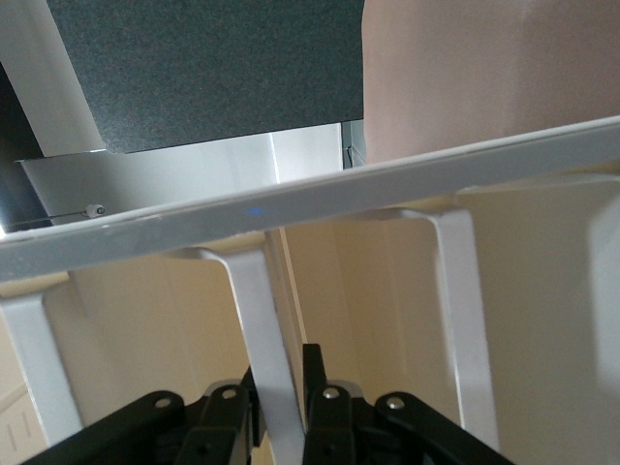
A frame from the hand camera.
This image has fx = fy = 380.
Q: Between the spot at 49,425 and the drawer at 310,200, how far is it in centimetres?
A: 10.6
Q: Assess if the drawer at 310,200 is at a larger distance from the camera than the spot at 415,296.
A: No
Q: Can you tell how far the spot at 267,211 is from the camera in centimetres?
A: 10.7
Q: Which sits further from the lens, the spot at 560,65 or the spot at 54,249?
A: spot at 560,65
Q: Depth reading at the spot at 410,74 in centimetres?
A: 36.7
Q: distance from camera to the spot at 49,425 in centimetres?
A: 11.4
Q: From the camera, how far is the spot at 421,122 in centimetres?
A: 36.0
